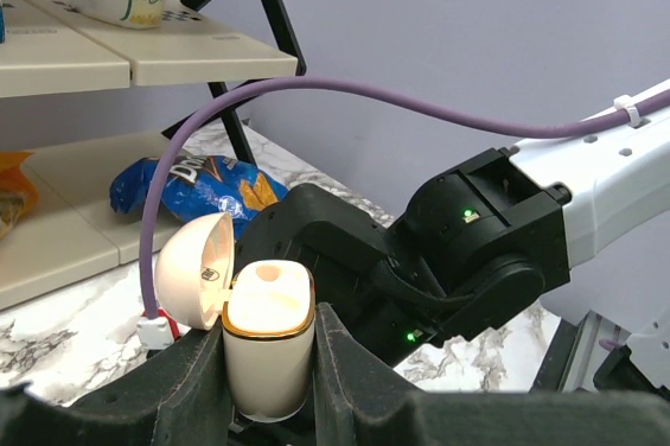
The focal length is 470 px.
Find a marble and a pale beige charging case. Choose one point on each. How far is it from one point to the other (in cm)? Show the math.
Marble: pixel (68, 343), depth ≈ 43.5 cm
Pale beige charging case: pixel (265, 308), depth ≈ 11.2 cm
Difference across the image ≈ 21.7 cm
Depth difference = 43.5 − 11.2 = 32.3 cm
Total distance = √(difference across the image² + depth difference²) = √(21.7² + 32.3²) = 38.9 cm
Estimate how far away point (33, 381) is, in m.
0.396
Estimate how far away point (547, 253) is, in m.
0.231
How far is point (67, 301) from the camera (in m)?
0.473
